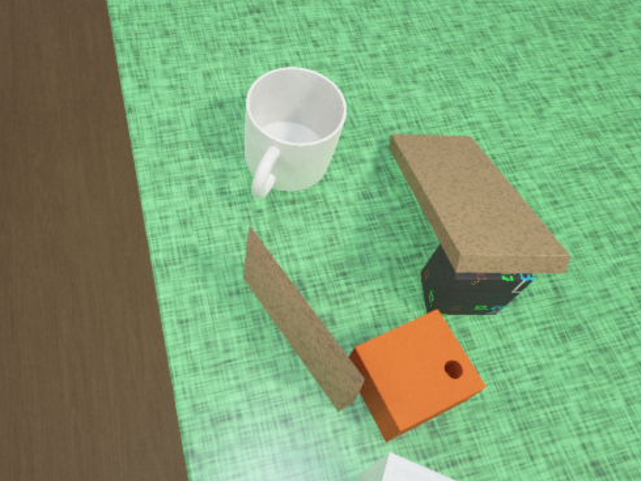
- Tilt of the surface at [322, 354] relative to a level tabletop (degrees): 90
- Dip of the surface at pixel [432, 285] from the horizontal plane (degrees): 90
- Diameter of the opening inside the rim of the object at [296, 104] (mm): 74
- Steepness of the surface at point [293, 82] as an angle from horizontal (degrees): 89
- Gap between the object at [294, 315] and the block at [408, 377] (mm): 4
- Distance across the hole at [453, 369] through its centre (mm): 13
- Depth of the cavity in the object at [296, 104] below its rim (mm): 66
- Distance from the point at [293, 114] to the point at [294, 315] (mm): 203
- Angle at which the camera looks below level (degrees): 61
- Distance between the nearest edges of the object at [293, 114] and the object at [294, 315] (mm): 47
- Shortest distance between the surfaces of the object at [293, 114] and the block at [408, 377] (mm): 134
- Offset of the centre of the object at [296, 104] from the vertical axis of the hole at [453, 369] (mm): 220
